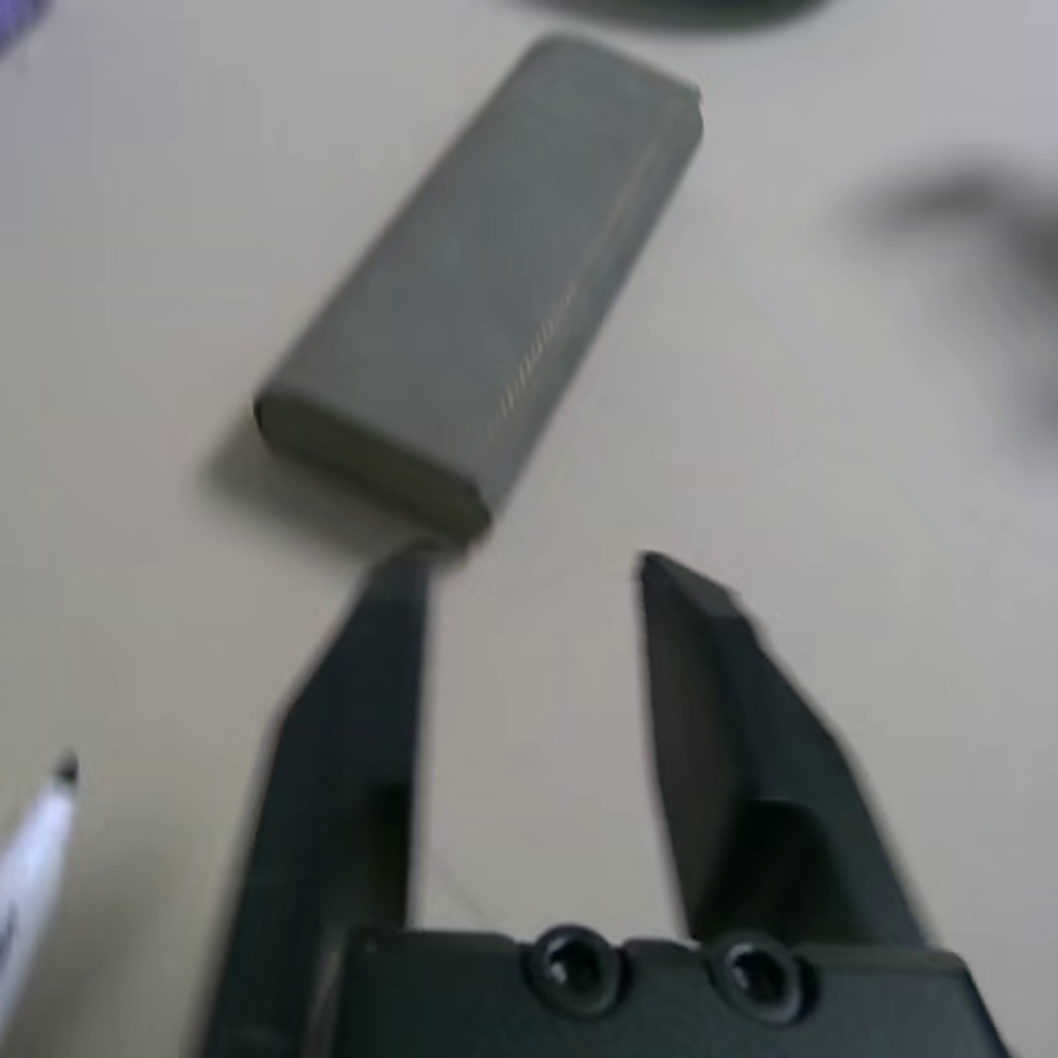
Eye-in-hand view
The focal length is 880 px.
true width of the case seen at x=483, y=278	5.7 cm
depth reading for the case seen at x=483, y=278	20.6 cm
